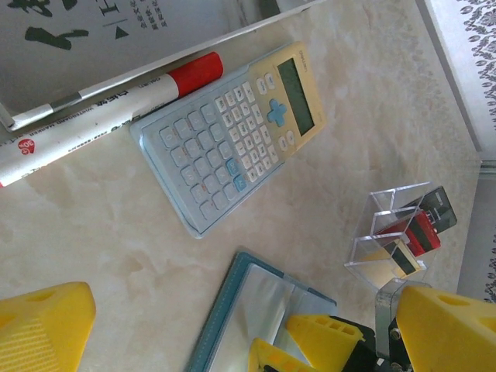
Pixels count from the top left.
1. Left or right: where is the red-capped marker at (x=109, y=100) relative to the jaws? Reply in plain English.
Going by the photo, left.
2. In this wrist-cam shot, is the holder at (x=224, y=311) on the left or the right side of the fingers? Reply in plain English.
The holder at (x=224, y=311)? left.
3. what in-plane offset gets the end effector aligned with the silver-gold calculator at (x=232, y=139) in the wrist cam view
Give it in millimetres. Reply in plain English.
Move 8 millimetres to the left and 12 millimetres up.
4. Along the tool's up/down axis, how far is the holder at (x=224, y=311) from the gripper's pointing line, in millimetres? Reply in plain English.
It's 107 millimetres down.
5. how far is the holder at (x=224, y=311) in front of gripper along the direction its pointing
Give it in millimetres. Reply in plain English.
Something like 92 millimetres.
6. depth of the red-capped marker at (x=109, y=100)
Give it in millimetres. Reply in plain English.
Roughly 155 millimetres.
